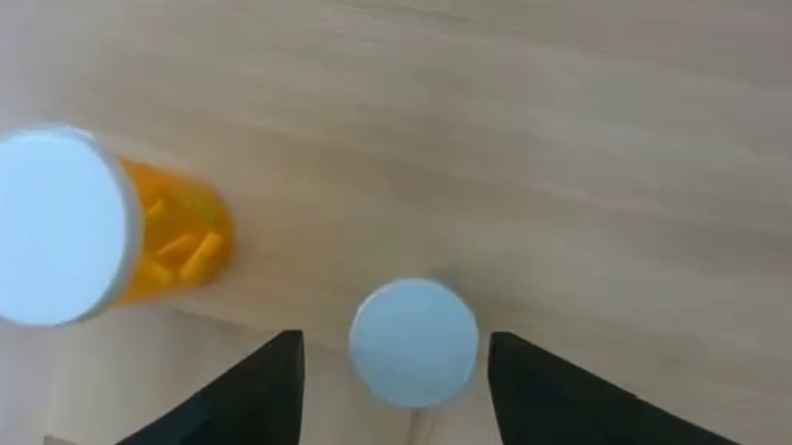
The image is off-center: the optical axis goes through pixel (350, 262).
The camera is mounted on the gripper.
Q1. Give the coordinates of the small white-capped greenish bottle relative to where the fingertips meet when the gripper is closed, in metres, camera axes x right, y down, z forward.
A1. (0.003, -0.003, -0.004)

